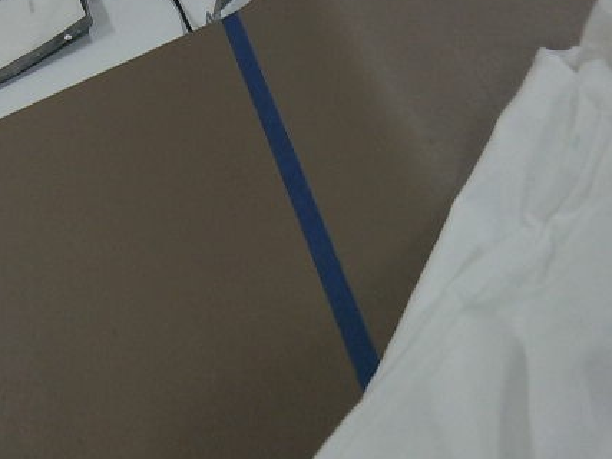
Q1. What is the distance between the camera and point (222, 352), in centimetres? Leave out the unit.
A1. 27.7

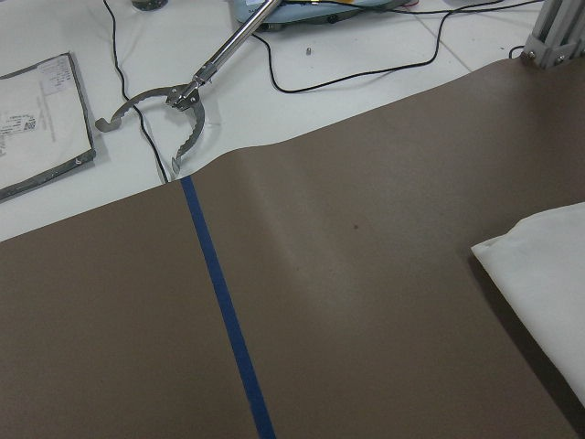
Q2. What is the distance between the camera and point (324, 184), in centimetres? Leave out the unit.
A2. 37.8

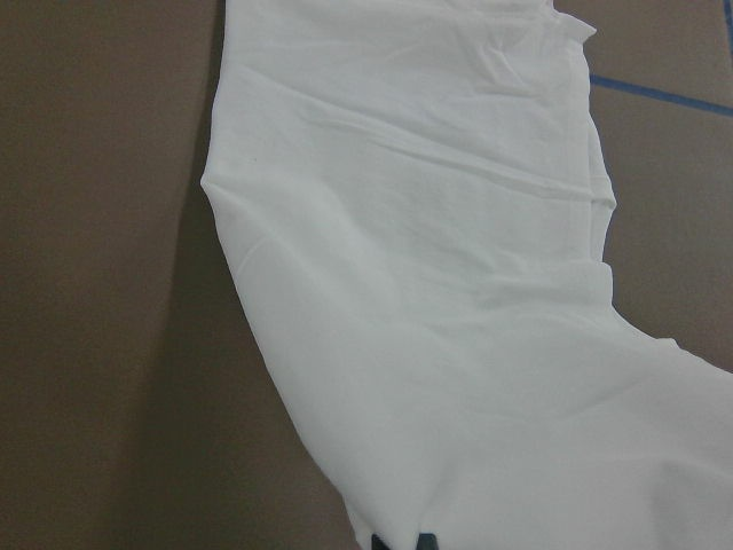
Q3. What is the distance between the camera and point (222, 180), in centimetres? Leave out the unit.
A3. 35.3

